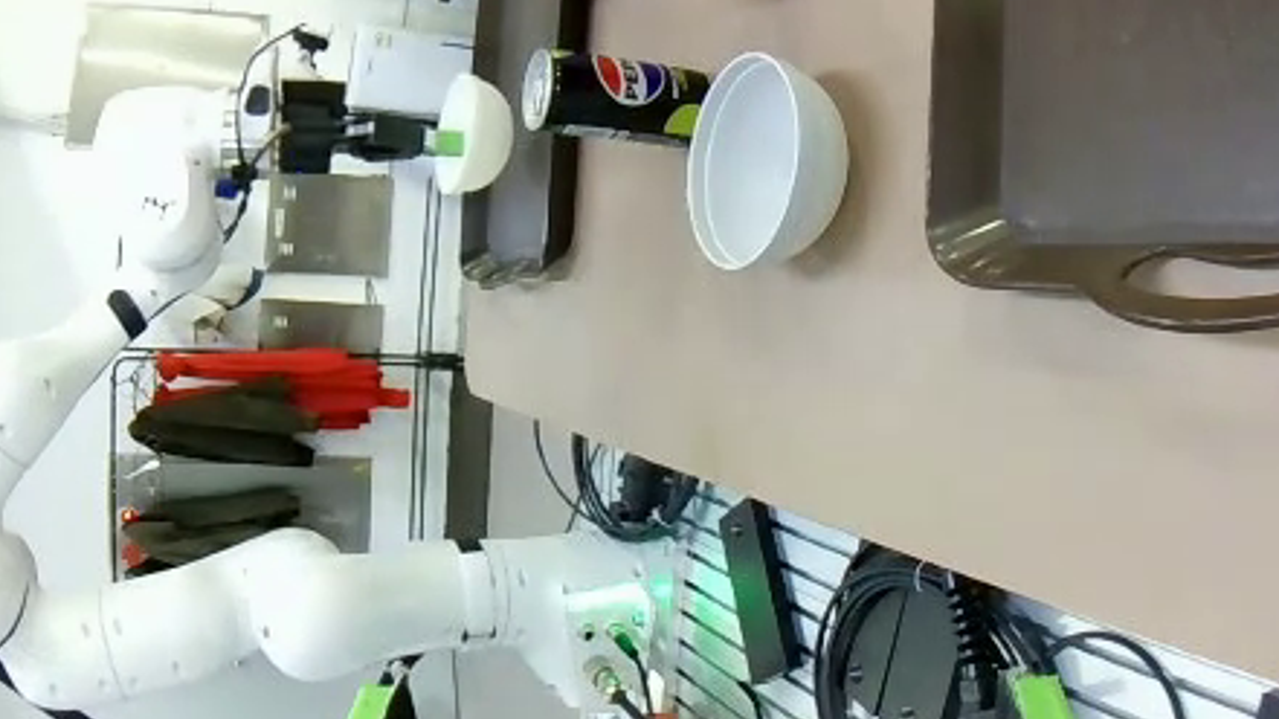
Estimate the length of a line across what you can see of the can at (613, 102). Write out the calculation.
True size ≈ 4.9 cm
Edges: (610, 136), (619, 58)
Size in pixels = √((619 - 610)² + (136 - 58)²) = 79 px
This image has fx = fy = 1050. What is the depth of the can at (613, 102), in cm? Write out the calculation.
Depth = focal length × true size / size in pixels = 1050 × 4.9 / 79 = 65.1 cm
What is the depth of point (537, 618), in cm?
100.8
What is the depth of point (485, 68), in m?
1.109
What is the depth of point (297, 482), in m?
4.061
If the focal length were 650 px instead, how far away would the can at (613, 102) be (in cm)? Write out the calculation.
Depth = focal length × true size / size in pixels = 650 × 4.9 / 79 = 40.3 cm
